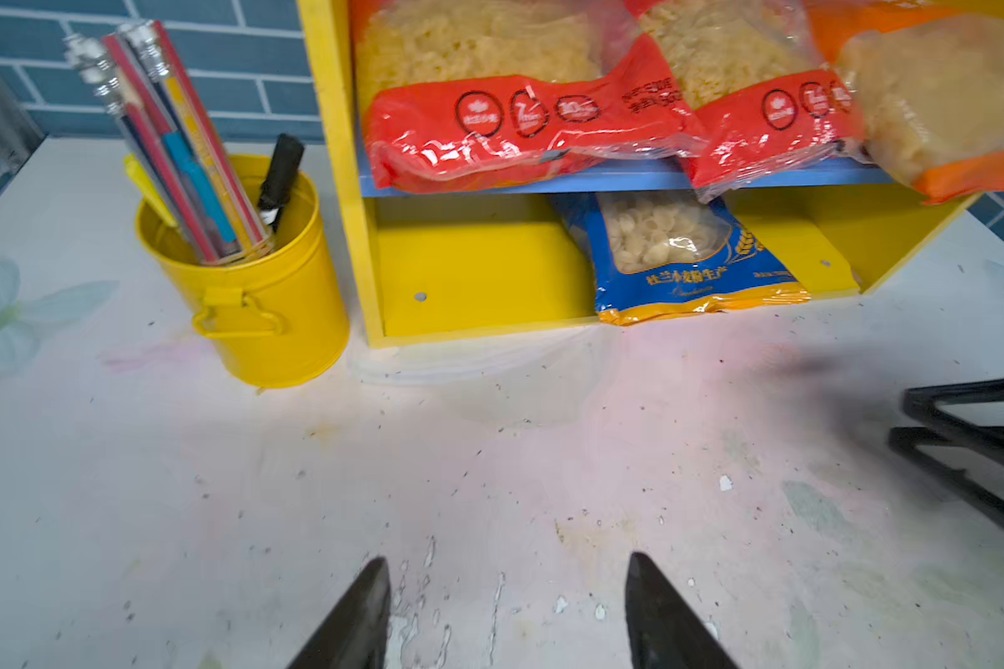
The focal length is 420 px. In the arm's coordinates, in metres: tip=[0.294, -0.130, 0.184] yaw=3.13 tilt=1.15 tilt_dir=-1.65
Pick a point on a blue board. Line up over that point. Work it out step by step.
Blue board: at (635, 176)
Going straight down, the gripper lands at: (449, 645)
Error right in the image ≈ 0.090 m
Error up in the image ≈ 0.213 m
Image right, in the arm's axes = (cos(yaw), sin(yaw)) = (cos(3.13), sin(3.13)) = (-1.000, 0.012)
Image up, in the arm's axes = (-sin(yaw), cos(yaw)) = (-0.012, -1.000)
Move = error right · image right + error up · image up = 0.090 · (-1.000, 0.012) + 0.213 · (-0.012, -1.000) = (-0.093, -0.212) m
Goal = tip + move = (0.294, -0.130) + (-0.093, -0.212) = (0.201, -0.342) m
Distance to move = √((-0.093)² + (-0.212)²) = 0.232 m
Already lined up (within 0.02 m)? 0.232 ≥ 0.02, so no
